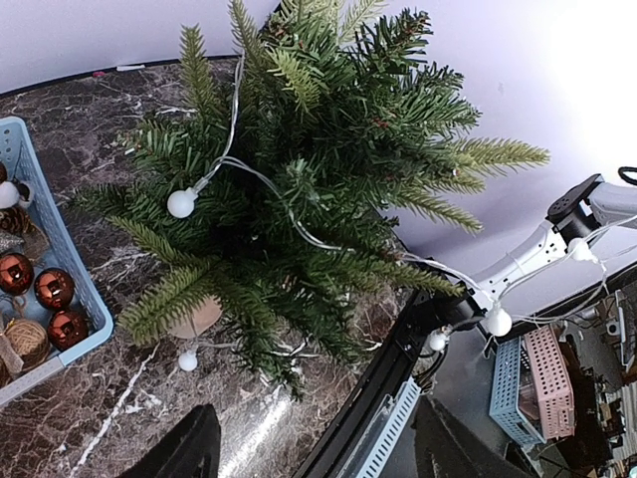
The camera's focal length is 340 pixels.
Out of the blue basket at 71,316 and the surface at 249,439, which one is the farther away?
The surface at 249,439 is more distant.
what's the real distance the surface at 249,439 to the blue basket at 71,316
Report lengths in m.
Close to 0.255 m.
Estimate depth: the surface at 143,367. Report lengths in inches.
I'd say 13.5 in.
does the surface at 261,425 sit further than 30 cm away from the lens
Yes
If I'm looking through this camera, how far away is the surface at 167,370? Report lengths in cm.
I'd say 35.9 cm.
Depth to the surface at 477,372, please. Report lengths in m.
About 0.721 m.
